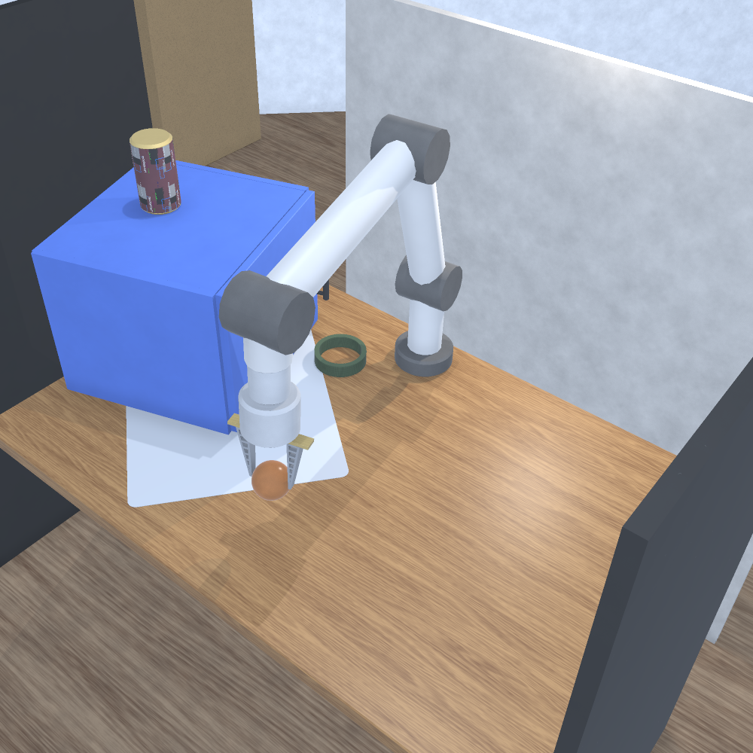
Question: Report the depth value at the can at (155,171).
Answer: 1.41 m

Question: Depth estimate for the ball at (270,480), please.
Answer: 1.24 m

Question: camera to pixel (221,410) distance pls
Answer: 1.44 m

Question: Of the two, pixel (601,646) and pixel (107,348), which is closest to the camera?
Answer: pixel (601,646)

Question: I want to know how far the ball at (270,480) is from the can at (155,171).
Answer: 0.53 m

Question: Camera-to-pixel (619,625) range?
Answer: 0.69 m

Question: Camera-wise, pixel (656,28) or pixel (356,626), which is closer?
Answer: pixel (356,626)

